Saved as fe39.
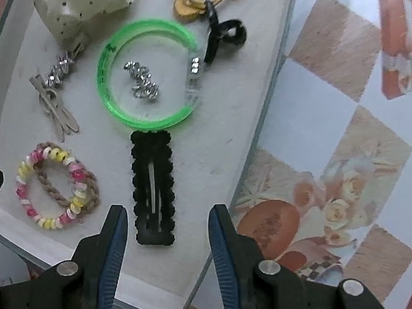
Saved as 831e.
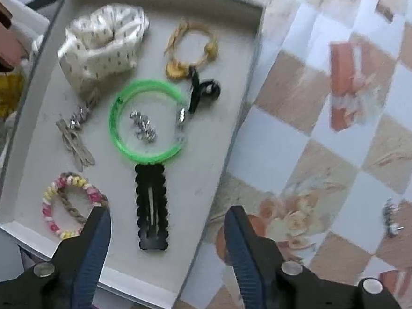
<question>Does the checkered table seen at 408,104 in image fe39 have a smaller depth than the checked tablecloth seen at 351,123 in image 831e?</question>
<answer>yes</answer>
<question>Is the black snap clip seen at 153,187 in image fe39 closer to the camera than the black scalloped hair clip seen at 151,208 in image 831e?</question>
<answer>yes</answer>
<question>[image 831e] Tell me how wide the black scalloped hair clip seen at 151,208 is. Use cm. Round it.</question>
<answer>3 cm</answer>
